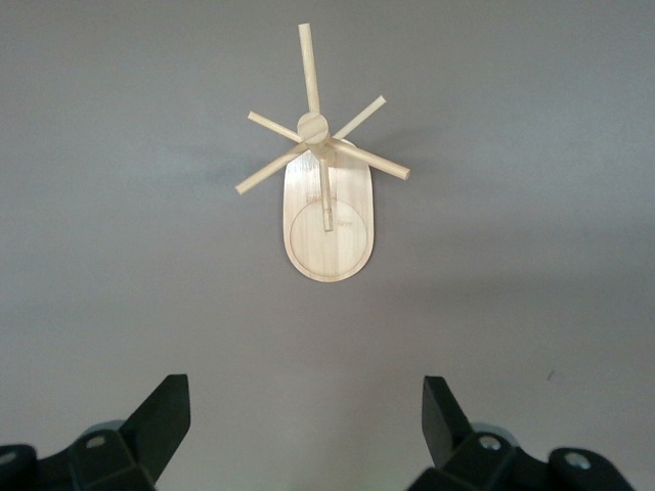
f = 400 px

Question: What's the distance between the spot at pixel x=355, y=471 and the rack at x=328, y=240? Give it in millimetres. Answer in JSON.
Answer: {"value_mm": 400}

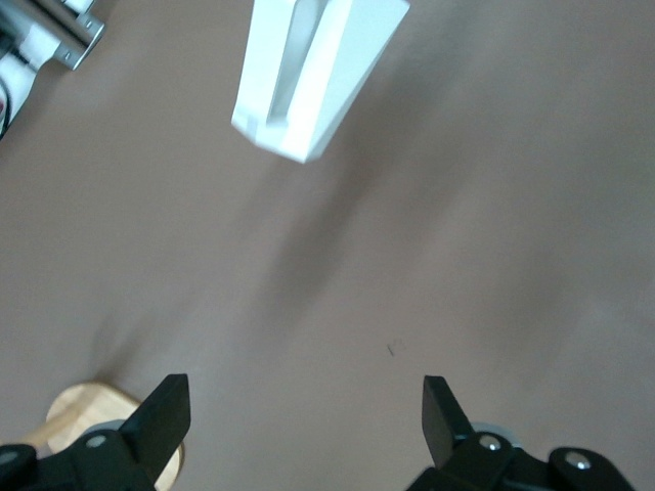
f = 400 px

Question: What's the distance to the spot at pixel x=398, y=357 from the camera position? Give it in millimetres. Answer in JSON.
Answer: {"value_mm": 609}

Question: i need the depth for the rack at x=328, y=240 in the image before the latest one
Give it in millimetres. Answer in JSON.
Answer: {"value_mm": 607}

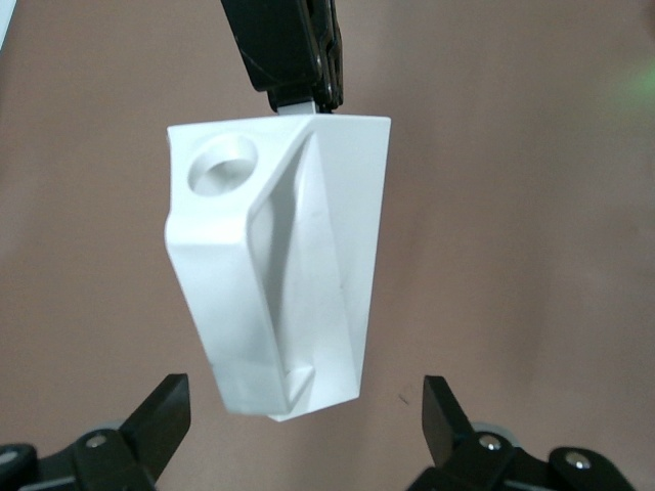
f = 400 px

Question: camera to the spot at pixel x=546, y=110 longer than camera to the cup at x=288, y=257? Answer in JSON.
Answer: {"value": true}

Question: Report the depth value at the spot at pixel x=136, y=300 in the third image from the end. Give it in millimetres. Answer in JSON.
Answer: {"value_mm": 640}

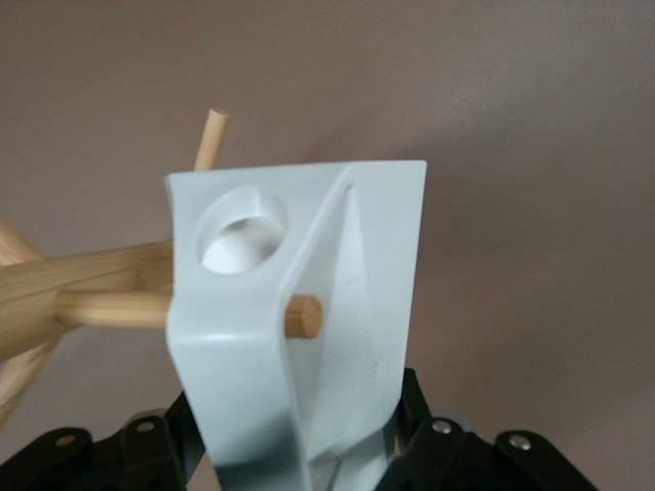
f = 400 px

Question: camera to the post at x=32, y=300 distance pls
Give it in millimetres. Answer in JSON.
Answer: {"value_mm": 103}

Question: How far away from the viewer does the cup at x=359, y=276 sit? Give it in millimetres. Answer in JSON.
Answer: {"value_mm": 119}

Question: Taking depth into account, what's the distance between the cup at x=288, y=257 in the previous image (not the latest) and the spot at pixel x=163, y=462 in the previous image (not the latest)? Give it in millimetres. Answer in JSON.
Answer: {"value_mm": 84}

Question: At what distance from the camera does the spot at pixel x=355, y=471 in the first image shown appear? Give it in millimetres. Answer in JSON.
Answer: {"value_mm": 671}

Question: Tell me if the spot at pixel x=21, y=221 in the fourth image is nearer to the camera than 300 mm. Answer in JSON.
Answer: {"value": false}

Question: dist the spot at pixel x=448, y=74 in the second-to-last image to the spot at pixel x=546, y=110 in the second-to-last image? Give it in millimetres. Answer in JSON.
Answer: {"value_mm": 152}

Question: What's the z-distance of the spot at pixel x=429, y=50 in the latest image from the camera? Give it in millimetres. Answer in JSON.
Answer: {"value_mm": 351}

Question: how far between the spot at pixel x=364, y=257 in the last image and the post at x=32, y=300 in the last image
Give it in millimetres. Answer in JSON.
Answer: {"value_mm": 91}

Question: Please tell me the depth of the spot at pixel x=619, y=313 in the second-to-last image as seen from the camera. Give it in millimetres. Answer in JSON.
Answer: {"value_mm": 561}

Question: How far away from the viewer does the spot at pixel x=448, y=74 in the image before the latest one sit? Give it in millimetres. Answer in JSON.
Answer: {"value_mm": 577}

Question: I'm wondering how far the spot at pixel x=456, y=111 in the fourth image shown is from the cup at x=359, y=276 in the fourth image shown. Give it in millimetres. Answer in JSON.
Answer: {"value_mm": 291}

